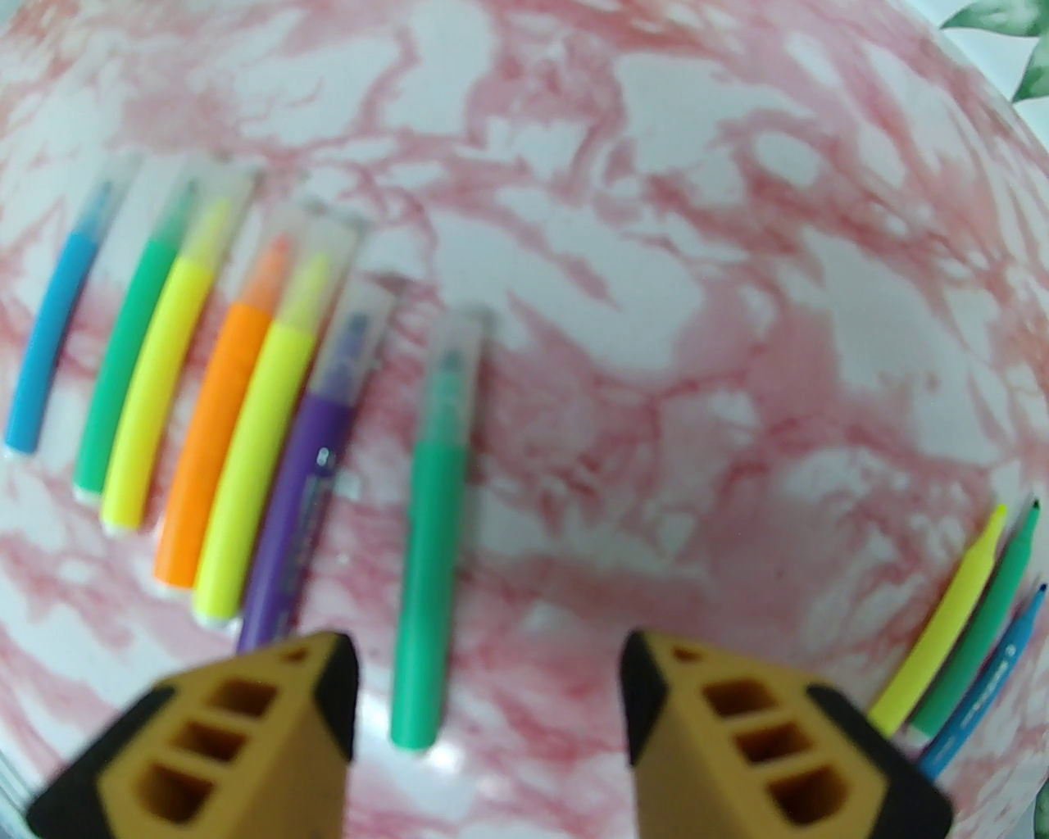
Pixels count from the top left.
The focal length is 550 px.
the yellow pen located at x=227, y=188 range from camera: 17.3 cm
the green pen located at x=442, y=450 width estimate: 1.3 cm
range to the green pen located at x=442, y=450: 14.7 cm
